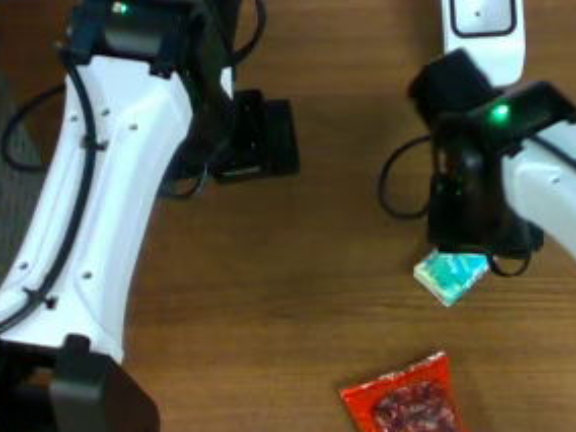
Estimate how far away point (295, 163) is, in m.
0.749
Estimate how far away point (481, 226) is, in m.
0.763
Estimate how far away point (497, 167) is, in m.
0.633
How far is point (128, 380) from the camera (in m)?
0.498
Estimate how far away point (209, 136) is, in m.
0.676
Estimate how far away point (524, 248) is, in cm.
79.9
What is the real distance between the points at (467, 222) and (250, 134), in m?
0.192
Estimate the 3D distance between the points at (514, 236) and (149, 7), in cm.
37.2
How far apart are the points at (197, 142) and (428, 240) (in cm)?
22.0
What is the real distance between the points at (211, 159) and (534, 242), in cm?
28.2
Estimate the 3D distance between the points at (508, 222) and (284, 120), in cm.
20.0
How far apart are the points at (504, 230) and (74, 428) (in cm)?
40.7
